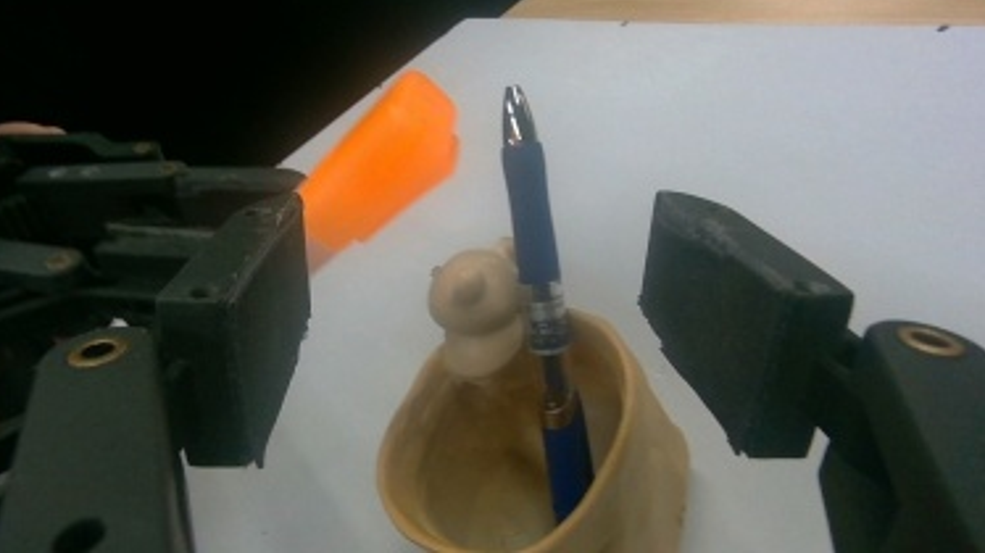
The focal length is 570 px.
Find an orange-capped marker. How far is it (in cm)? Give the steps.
Location: (393, 159)
Opposite edges: (339, 145), (405, 206)
Size in pixels = sqrt((405 - 339)**2 + (206 - 145)**2) = 90 px
Physical size ~ 1.8 cm
Depth = focal length * physical size / size in pixels = 570 * 1.8 / 90 = 11.4 cm
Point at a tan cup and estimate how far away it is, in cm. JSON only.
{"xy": [462, 462], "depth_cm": 19.3}
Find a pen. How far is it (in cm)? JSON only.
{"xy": [525, 159], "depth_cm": 15.3}
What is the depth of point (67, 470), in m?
0.051
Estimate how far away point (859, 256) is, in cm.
22.4
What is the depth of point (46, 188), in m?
0.159
